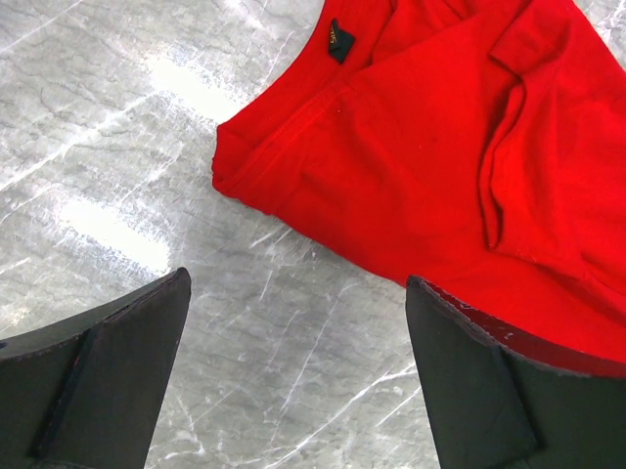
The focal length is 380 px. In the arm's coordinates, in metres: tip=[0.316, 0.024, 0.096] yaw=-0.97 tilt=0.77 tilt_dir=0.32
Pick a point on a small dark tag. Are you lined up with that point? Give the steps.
Small dark tag: at (342, 41)
Spot straight below the gripper: (266, 245)
Offset right in the picture ≈ 0.041 m
Offset up in the picture ≈ 0.116 m
Picture right, in the arm's axes = (cos(yaw), sin(yaw)) = (cos(-0.97), sin(-0.97)) = (0.565, -0.825)
Picture up, in the arm's axes = (-sin(yaw), cos(yaw)) = (0.825, 0.565)
Move = offset right * picture right + offset up * picture up = 0.041 * (0.565, -0.825) + 0.116 * (0.825, 0.565) = (0.119, 0.032) m
Goal = tip + move = (0.316, 0.024) + (0.119, 0.032) = (0.435, 0.056) m
Length of the move = sqrt(0.119^2 + 0.032^2) = 0.123 m
Lined up (within 0.02 m)? 0.123 >= 0.02, so no
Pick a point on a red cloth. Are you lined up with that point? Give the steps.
Red cloth: at (453, 156)
Spot straight below the gripper: (266, 245)
Offset right in the picture ≈ 0.109 m
Offset up in the picture ≈ 0.054 m
Picture right, in the arm's axes = (cos(yaw), sin(yaw)) = (cos(-0.97), sin(-0.97)) = (0.565, -0.825)
Picture up, in the arm's axes = (-sin(yaw), cos(yaw)) = (0.825, 0.565)
Move = offset right * picture right + offset up * picture up = 0.109 * (0.565, -0.825) + 0.054 * (0.825, 0.565) = (0.106, -0.059) m
Goal = tip + move = (0.316, 0.024) + (0.106, -0.059) = (0.422, -0.035) m
Length of the move = sqrt(0.106^2 + (-0.059)^2) = 0.121 m
Lined up (within 0.02 m)? 0.121 >= 0.02, so no
